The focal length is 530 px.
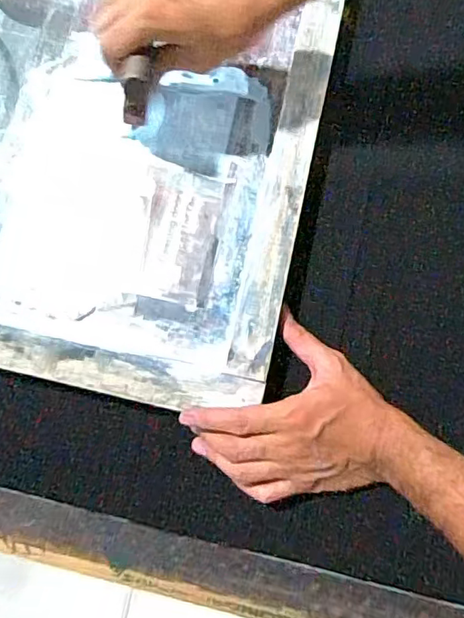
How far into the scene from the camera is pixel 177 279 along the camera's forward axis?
18.62 inches

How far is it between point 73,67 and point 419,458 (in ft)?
1.486

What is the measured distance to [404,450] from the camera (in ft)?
1.295

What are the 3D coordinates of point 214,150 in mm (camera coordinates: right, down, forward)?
(-16, -153, 479)

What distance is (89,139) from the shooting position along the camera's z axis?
1.594 feet

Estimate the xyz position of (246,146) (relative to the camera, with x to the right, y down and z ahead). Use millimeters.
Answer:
(14, -157, 477)

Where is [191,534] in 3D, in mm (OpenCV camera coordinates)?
(-32, 180, 470)

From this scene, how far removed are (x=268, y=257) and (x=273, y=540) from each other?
236 millimetres

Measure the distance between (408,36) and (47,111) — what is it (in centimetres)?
36.7

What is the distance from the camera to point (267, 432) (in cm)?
41.5

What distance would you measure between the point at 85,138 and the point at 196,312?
0.196 meters

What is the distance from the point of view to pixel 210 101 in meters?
0.480

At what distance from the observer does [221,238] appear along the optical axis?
47.5 cm

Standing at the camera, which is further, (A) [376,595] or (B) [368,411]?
(A) [376,595]

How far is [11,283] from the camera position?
1.582 ft

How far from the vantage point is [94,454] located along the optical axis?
0.487 metres

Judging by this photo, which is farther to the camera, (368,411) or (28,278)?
(28,278)

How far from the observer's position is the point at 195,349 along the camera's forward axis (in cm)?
46.7

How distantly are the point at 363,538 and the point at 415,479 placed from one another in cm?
11.7

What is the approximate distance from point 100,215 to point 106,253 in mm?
36
